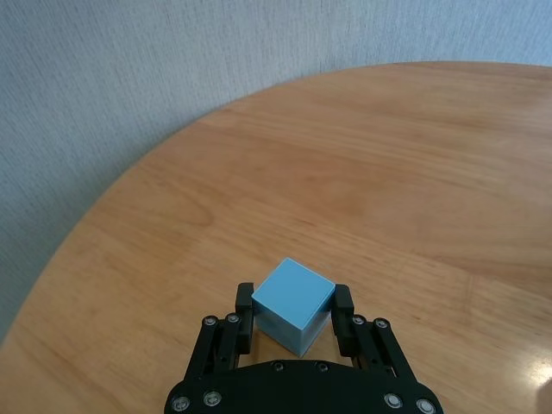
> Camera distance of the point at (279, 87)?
about 15.3 inches
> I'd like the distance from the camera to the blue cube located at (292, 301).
about 6.4 inches
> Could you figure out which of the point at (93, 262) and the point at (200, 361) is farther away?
the point at (93, 262)
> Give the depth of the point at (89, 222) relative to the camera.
about 10.3 inches
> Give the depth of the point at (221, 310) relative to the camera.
about 7.8 inches
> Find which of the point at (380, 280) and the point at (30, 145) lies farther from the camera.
the point at (30, 145)
